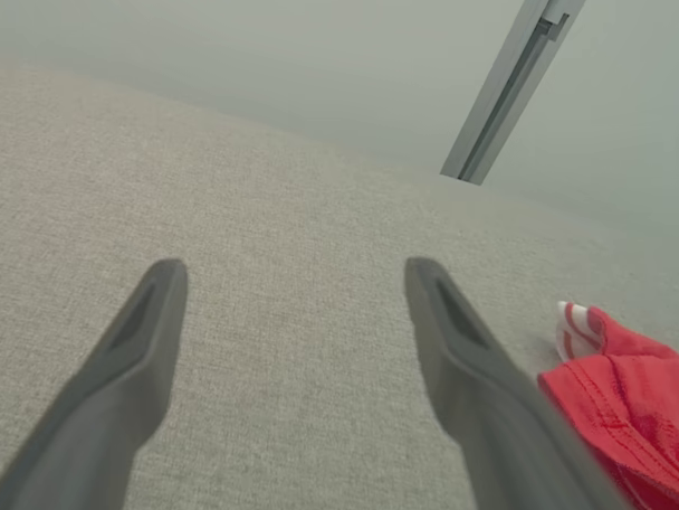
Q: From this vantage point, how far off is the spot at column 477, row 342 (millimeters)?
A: 86
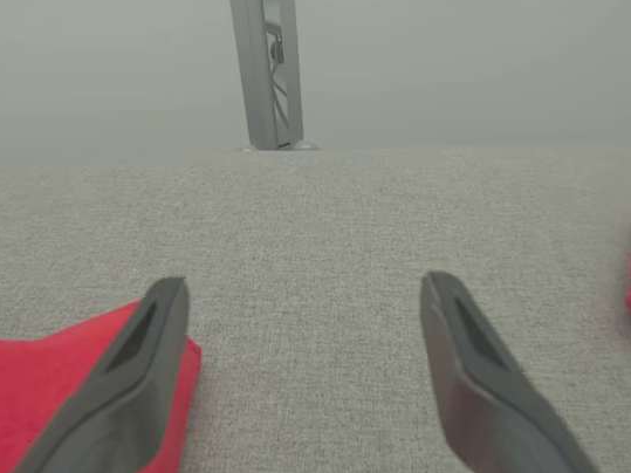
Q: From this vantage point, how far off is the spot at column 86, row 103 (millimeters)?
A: 725
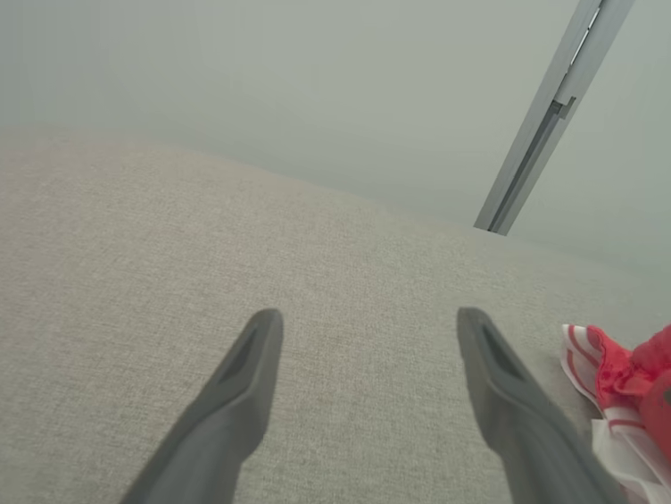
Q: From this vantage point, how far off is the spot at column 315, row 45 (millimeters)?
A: 671
